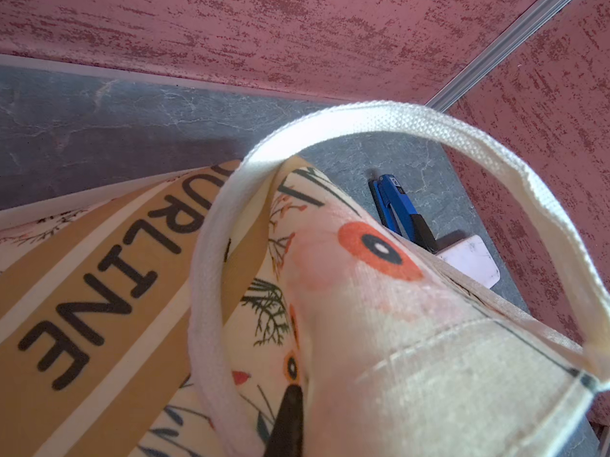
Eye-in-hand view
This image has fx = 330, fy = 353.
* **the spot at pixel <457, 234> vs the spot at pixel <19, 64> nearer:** The spot at pixel <19, 64>.
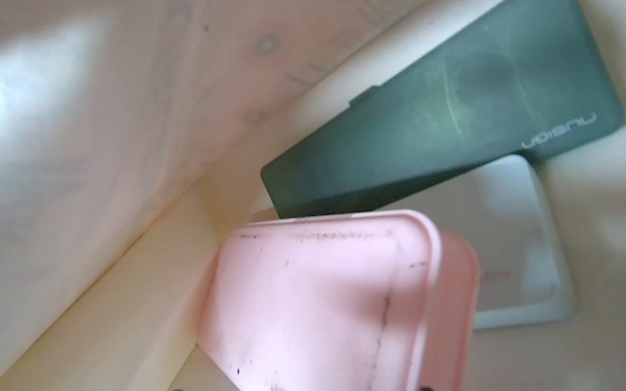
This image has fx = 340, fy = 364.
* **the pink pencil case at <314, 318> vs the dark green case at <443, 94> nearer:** The pink pencil case.
